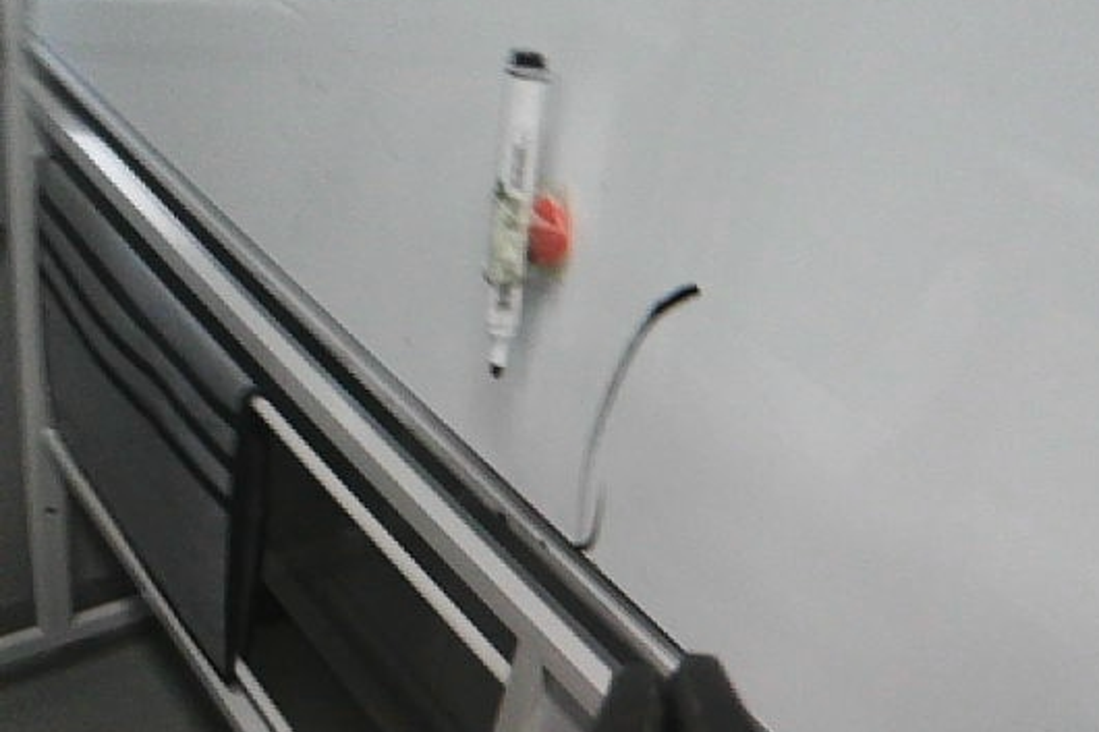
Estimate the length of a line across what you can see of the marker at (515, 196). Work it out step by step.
True size: about 13.6 cm
Opposite edges: (497, 376), (530, 52)
Apparent size = sqrt((530 - 497)^2 + (376 - 52)^2) = 326 px
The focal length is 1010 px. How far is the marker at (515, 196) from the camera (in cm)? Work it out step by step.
Distance from the camera = focal length * true size / apparent size = 1010 * 13.6 / 326 = 42.1 cm
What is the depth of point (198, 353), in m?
0.71
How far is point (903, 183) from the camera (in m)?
0.30
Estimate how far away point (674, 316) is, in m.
0.38
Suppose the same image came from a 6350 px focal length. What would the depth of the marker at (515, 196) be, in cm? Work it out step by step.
Distance from the camera = focal length * true size / apparent size = 6350 * 13.6 / 326 = 264.9 cm
